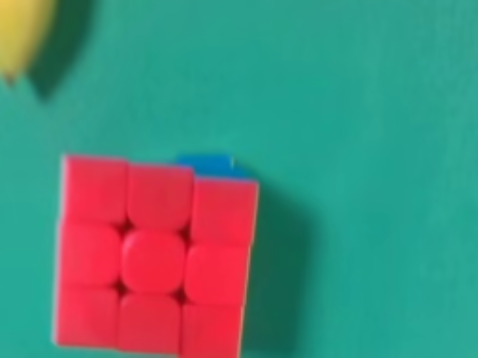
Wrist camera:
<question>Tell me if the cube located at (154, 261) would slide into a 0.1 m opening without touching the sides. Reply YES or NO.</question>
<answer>YES.</answer>
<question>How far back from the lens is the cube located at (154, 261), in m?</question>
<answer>0.240 m.</answer>
